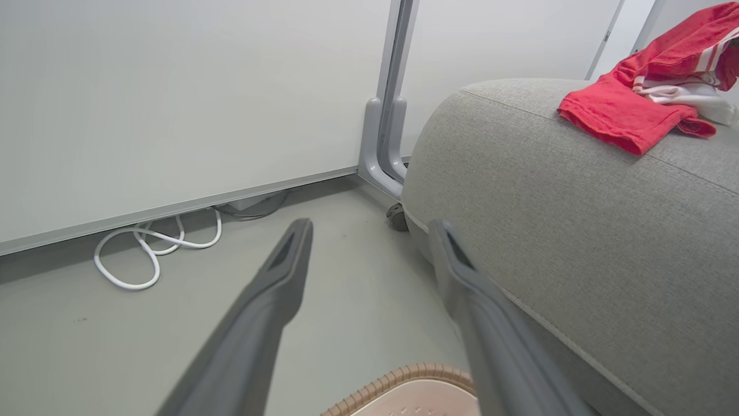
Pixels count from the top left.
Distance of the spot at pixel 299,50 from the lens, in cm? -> 52.0cm.
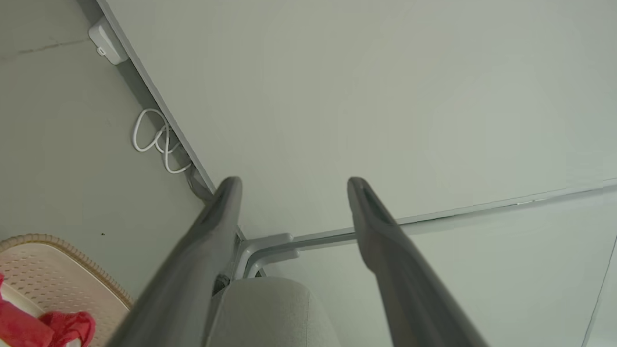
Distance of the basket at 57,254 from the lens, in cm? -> 34.9cm.
